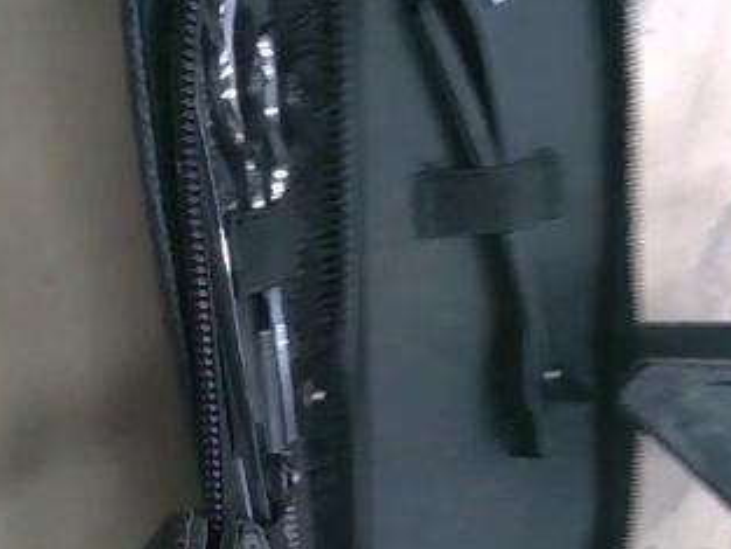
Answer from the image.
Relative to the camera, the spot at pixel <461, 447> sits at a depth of 25.6 cm.
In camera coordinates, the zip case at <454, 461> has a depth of 25.5 cm.
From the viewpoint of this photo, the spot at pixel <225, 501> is 15.9 cm away.
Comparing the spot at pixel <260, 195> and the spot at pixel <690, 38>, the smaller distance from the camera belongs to the spot at pixel <260, 195>.
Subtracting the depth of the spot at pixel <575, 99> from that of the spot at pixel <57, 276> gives -7.5 cm.
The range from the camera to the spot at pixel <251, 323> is 18.2 cm.
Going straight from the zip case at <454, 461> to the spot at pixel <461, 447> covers 0.4 cm.
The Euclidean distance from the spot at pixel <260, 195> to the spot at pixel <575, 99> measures 11.0 cm.
